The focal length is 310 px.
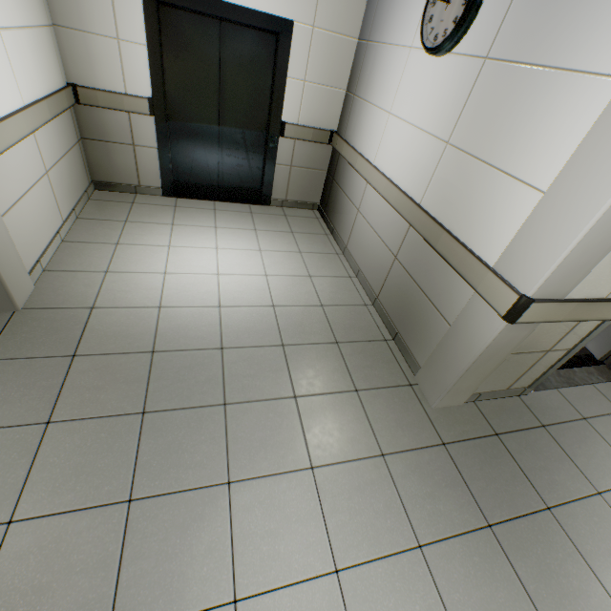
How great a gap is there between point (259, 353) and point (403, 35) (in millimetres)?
3109

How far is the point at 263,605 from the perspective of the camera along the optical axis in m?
1.40

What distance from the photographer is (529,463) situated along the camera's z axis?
222 centimetres

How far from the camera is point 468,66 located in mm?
2082

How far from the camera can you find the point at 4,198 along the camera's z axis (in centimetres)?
221

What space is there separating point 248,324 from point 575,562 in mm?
2643

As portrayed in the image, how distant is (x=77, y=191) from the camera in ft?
11.4

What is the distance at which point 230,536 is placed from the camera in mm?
1563

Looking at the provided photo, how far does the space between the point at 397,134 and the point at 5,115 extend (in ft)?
10.2

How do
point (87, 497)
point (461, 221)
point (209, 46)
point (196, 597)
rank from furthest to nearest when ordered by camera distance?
1. point (209, 46)
2. point (461, 221)
3. point (87, 497)
4. point (196, 597)

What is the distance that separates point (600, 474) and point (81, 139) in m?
5.94

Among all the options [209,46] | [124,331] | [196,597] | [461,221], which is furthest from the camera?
[209,46]

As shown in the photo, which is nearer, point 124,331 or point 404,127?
point 124,331

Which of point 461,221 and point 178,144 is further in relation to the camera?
point 178,144

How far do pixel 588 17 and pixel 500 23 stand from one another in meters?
0.58

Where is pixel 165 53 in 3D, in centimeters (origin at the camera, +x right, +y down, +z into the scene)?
(-154, -276, 335)

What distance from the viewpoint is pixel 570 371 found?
3102 millimetres

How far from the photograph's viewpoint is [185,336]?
97.2 inches

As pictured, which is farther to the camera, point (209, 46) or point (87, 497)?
point (209, 46)

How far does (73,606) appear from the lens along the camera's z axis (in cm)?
128

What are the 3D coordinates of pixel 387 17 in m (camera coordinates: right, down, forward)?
(0.80, -2.83, 3.00)

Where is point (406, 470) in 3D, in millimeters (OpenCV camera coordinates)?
(660, 1079, 2002)

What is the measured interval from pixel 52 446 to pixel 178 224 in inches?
106
